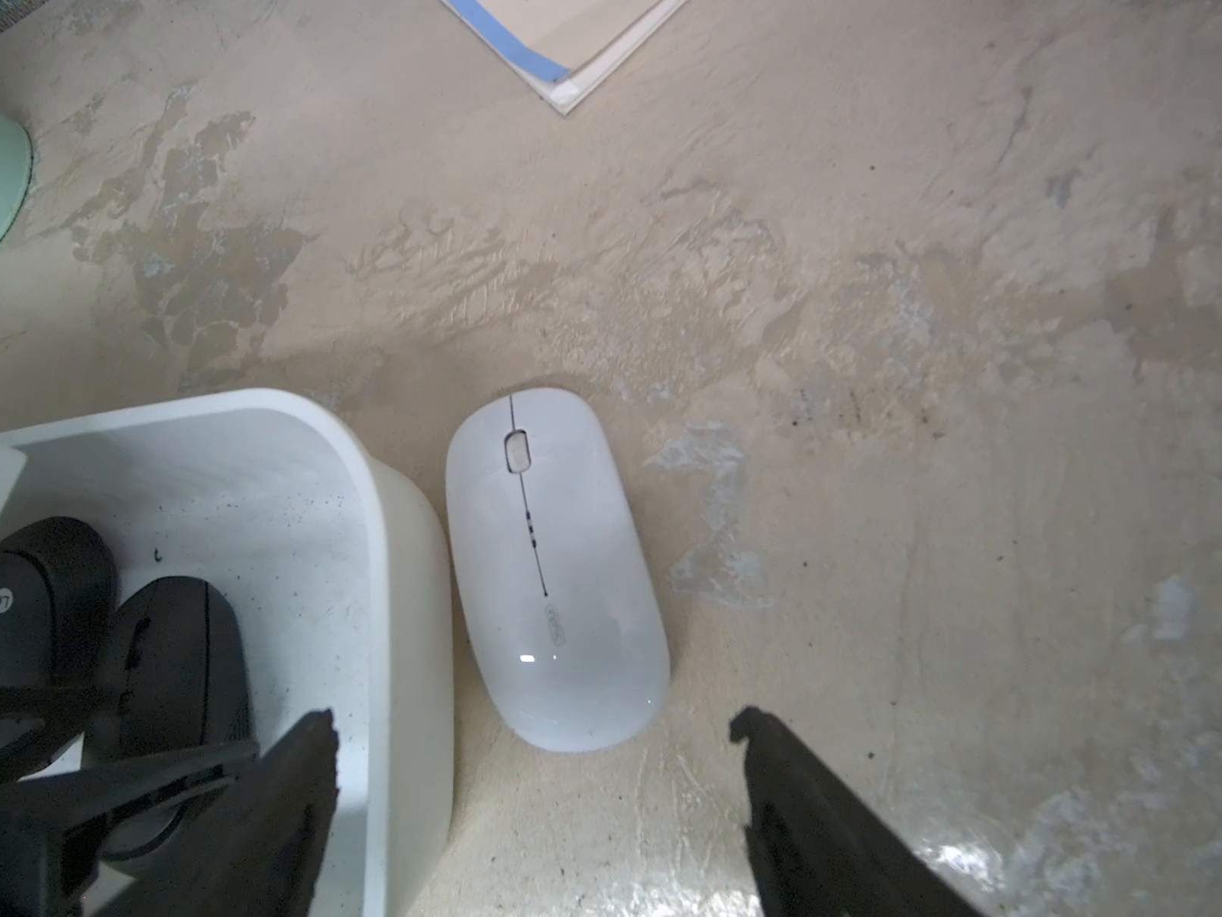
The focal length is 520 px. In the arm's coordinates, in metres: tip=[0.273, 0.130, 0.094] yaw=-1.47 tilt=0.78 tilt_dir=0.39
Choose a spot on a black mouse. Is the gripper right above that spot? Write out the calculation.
Black mouse: at (45, 578)
Spot straight below the gripper: (594, 701)
Error right in the picture ≈ -0.225 m
Error up in the picture ≈ 0.033 m
Picture right, in the arm's axes = (cos(yaw), sin(yaw)) = (cos(-1.47), sin(-1.47)) = (0.101, -0.995)
Picture up, in the arm's axes = (-sin(yaw), cos(yaw)) = (0.995, 0.101)
Move = error right * picture right + error up * picture up = -0.225 * (0.101, -0.995) + 0.033 * (0.995, 0.101) = (0.010, 0.227) m
New position = tip + move = (0.273, 0.130) + (0.010, 0.227) = (0.283, 0.357) m
Length of the move = sqrt(0.010^2 + 0.227^2) = 0.227 m
Lined up (within 0.02 m)? 0.227 >= 0.02, so no
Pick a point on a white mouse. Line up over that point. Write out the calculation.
White mouse: at (564, 625)
Spot straight below the gripper: (594, 701)
Error right in the picture ≈ -0.007 m
Error up in the picture ≈ 0.019 m
Picture right, in the arm's axes = (cos(yaw), sin(yaw)) = (cos(-1.47), sin(-1.47)) = (0.101, -0.995)
Picture up, in the arm's axes = (-sin(yaw), cos(yaw)) = (0.995, 0.101)
Move = error right * picture right + error up * picture up = -0.007 * (0.101, -0.995) + 0.019 * (0.995, 0.101) = (0.018, 0.009) m
New position = tip + move = (0.273, 0.130) + (0.018, 0.009) = (0.291, 0.139) m
Length of the move = sqrt(0.018^2 + 0.009^2) = 0.02012 m
Already lined up (within 0.02 m)? 0.02012 >= 0.02, so no
